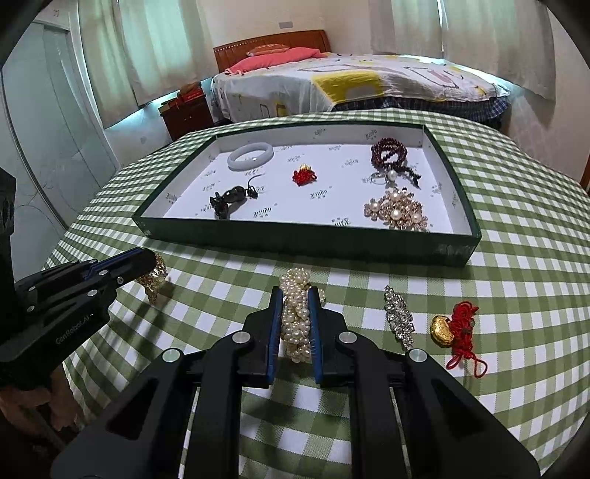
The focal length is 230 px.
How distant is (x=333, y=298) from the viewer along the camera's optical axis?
0.150 meters

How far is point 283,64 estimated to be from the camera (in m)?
1.556

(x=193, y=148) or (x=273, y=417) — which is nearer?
(x=273, y=417)

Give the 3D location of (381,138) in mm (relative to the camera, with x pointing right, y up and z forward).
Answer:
(120, 140, 279)

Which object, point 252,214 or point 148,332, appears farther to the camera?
point 252,214

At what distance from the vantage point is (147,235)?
233 mm

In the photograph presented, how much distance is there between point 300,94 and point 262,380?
659mm

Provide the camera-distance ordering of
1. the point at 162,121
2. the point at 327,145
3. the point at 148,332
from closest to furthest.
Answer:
the point at 148,332 → the point at 327,145 → the point at 162,121

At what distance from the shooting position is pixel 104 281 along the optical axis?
0.101 m

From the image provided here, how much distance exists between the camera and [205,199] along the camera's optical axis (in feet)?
0.862

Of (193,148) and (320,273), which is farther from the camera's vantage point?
(193,148)

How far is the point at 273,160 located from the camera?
0.297 m

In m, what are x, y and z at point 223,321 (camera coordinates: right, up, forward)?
(-0.051, -0.059, 0.151)

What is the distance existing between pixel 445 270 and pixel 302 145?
0.258 m

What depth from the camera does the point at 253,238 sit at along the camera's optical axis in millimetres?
176

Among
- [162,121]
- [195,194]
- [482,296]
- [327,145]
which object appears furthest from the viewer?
[162,121]

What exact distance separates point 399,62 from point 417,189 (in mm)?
1281

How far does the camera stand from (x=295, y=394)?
11.0 centimetres

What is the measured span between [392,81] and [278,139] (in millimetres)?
507

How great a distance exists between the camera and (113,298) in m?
0.102

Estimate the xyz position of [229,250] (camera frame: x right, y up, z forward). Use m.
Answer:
(-0.058, -0.010, 0.198)

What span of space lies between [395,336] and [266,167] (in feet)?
0.814

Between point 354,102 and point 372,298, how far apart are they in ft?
1.913
